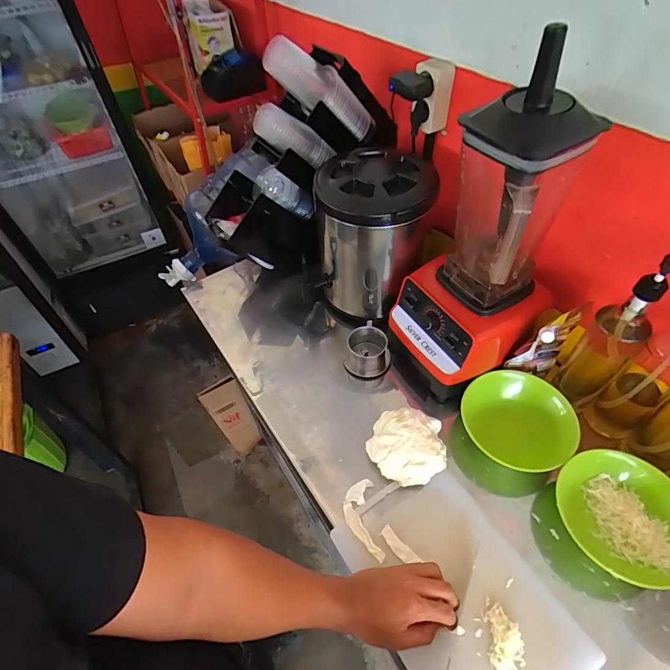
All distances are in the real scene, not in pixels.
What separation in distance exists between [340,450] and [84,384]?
1449 mm

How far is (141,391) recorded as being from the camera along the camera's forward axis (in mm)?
1686

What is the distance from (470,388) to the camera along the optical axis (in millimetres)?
674

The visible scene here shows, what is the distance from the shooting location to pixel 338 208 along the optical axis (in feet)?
2.134

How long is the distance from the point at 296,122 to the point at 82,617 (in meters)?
0.755

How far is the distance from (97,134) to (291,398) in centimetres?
128.3

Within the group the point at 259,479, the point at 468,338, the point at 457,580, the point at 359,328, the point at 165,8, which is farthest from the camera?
the point at 259,479

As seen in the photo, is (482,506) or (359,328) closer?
(482,506)

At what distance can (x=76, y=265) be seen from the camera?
65.26 inches

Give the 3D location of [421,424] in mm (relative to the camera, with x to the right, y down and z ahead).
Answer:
(138, 143, 640)

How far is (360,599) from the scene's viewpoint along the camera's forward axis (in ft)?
1.596

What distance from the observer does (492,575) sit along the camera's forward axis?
53.0cm

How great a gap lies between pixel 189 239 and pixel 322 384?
1.193 m

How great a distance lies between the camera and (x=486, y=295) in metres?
0.607

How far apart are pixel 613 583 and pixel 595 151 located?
0.570 meters

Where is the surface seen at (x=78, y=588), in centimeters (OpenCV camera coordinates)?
(-16.4, 16.2, 25.6)

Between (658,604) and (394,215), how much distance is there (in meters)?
0.639

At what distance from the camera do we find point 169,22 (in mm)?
924

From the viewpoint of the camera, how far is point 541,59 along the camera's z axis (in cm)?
42.6

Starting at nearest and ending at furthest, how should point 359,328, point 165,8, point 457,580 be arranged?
point 457,580, point 359,328, point 165,8

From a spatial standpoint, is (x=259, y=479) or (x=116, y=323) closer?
(x=259, y=479)

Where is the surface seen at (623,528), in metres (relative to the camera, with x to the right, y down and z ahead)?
(0.395, 0.264, 0.549)

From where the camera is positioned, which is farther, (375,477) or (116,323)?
(116,323)
